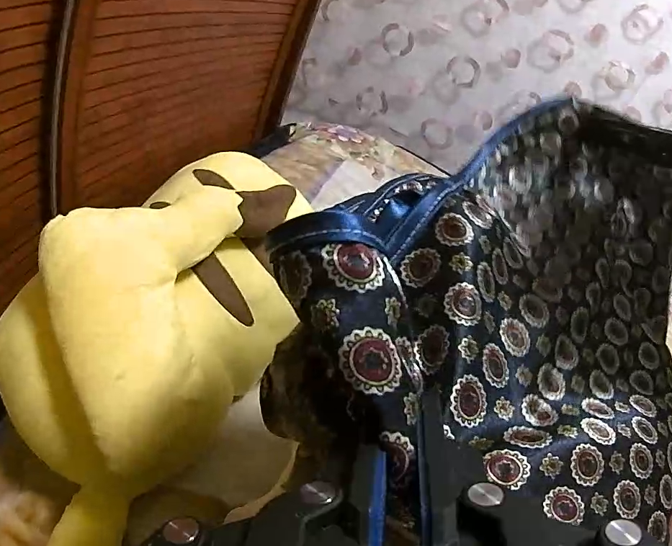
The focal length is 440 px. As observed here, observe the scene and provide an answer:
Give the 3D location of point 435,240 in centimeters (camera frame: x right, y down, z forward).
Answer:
(3.4, -1.1, 15.1)

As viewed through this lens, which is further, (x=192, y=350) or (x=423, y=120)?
(x=423, y=120)

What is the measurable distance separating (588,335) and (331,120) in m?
2.002

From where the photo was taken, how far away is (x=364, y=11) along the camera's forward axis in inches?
68.30

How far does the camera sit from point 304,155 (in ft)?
3.523

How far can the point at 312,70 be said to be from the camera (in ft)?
6.356

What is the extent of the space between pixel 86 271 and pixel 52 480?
0.168 metres

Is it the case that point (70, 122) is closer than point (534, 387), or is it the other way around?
point (534, 387)

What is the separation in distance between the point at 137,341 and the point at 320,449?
8.20 inches

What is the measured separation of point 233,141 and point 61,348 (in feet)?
2.836

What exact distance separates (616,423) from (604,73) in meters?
1.982

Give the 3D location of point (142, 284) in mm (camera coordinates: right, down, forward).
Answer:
(-135, 7, 290)

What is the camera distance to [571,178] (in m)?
0.185

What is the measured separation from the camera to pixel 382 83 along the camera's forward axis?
187.5 centimetres

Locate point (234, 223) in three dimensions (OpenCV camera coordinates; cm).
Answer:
(-9.0, -4.4, 38.4)

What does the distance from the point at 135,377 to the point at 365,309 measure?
0.225 meters

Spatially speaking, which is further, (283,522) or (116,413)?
(116,413)

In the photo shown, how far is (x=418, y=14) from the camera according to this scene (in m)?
1.676

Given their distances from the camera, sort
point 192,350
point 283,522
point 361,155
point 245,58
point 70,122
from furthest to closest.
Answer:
point 361,155, point 245,58, point 70,122, point 192,350, point 283,522

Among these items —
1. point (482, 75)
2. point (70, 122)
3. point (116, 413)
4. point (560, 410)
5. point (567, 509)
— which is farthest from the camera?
point (482, 75)

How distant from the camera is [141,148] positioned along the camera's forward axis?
664 millimetres

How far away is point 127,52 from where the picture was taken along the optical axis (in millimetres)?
507

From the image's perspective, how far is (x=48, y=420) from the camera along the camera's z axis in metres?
0.244
